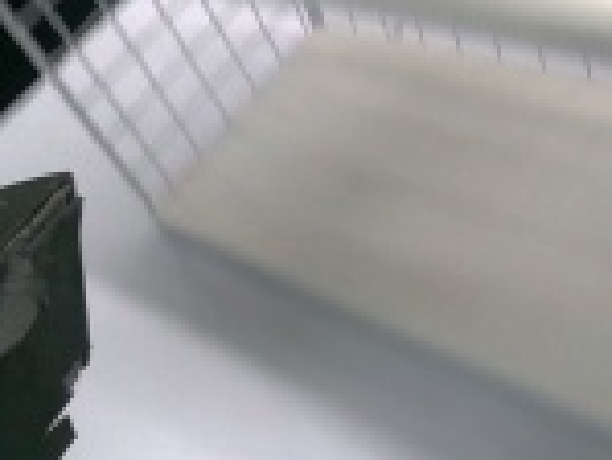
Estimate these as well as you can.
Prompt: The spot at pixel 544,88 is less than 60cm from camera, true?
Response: yes

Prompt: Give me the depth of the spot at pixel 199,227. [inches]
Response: 18.4in

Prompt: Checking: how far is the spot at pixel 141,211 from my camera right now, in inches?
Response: 20.0in

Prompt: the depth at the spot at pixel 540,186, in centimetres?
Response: 39.6cm

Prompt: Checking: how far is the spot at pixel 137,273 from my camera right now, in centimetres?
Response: 47.7cm

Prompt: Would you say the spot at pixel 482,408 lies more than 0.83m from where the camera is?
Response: no

